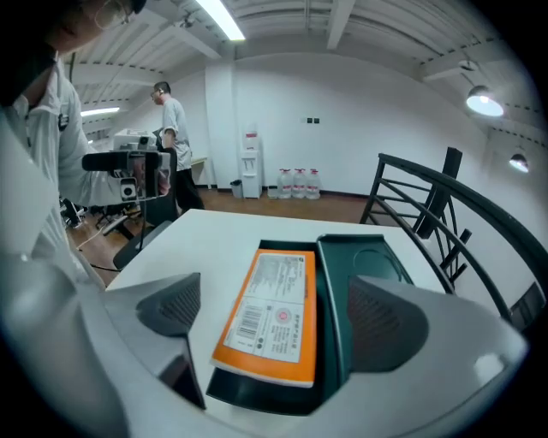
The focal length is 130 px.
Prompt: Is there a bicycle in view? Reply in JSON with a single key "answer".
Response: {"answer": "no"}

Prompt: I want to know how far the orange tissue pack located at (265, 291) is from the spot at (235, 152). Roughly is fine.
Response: 270 cm.

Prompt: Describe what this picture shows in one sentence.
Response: A wide-angle view between two gripper fingers shows an orange package with a white label in an open dark green box on a white table, with people standing to the left and water bottles by the far wall.

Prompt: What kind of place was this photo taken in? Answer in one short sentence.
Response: It was taken indoors, in a room with white walls and overhead lights.

